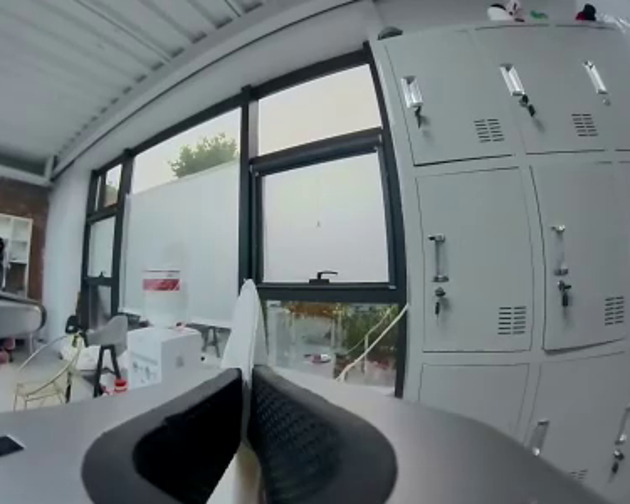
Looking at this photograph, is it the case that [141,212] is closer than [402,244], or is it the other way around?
[402,244]

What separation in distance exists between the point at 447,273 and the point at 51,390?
2.975 metres

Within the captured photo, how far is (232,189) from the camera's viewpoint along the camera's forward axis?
178.6 centimetres

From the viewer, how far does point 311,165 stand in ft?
5.222

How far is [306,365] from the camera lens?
1572 mm

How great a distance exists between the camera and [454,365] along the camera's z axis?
0.598 metres

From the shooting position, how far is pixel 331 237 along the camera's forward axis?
1.524 meters

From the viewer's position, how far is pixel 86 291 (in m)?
2.444

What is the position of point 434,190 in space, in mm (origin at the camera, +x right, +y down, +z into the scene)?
(309, -152, 645)

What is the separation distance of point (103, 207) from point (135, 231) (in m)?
0.923

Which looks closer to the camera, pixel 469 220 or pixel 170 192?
pixel 469 220

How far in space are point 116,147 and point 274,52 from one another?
215.7 centimetres

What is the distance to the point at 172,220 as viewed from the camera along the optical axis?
197.6 cm

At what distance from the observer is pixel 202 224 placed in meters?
1.853

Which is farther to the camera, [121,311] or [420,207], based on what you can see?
[121,311]

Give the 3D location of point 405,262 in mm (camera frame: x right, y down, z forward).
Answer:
(468, 57, 1338)

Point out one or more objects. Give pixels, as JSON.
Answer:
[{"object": "cushion", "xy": [239, 362]}]

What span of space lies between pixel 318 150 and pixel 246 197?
0.568 meters
